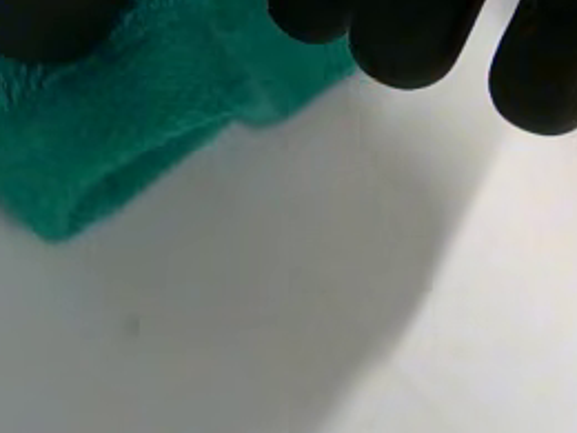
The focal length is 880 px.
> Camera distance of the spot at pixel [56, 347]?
4.6 in
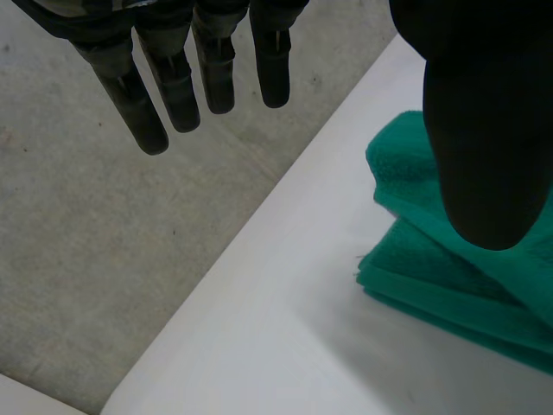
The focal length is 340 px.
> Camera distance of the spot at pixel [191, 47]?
24.4 in
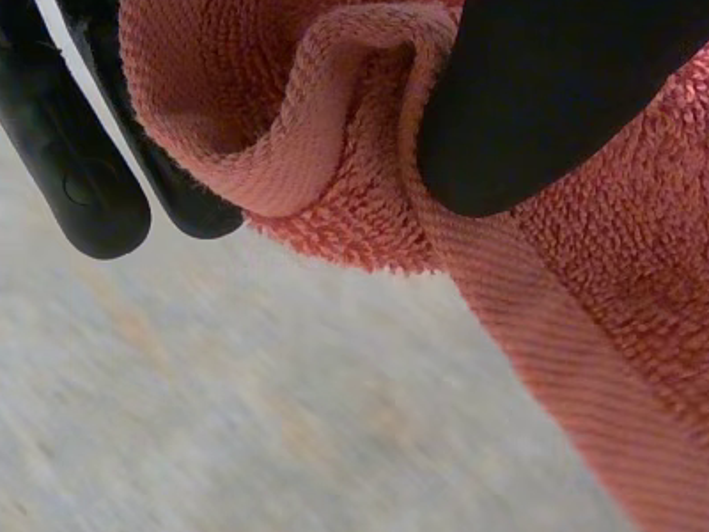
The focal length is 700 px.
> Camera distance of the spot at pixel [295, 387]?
20.0 in
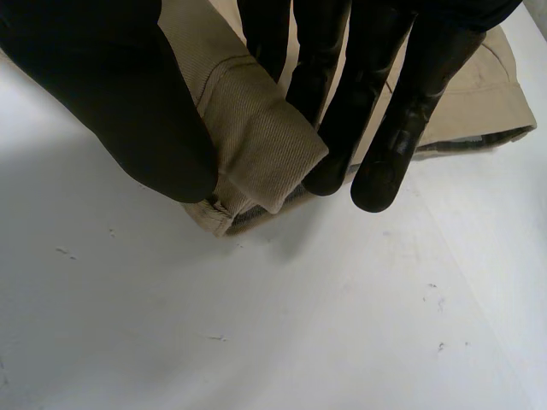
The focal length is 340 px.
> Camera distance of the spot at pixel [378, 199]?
4.6 in
